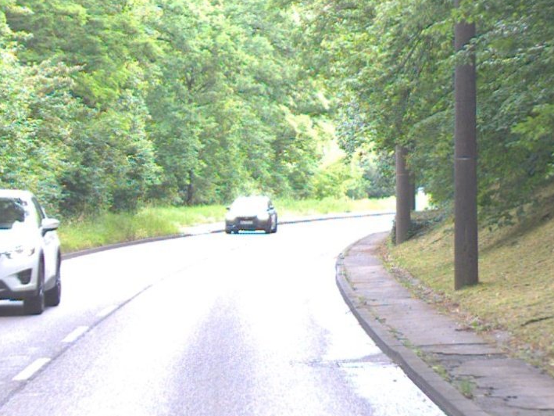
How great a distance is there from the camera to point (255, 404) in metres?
20.0

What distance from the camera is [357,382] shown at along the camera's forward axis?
22280mm

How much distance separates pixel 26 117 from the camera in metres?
56.6

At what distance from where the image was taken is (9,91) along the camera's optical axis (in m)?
55.9

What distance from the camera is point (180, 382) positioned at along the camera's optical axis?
22.2 metres

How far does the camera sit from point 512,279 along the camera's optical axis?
36.5 metres

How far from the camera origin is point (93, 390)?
21.1 m

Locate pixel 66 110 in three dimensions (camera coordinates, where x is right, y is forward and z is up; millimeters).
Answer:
(-5038, 64002, 2304)

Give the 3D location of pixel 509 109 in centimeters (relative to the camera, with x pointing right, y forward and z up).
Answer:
(383, 4414, 159)

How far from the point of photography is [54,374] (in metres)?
23.2

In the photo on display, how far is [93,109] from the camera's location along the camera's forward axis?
77587mm
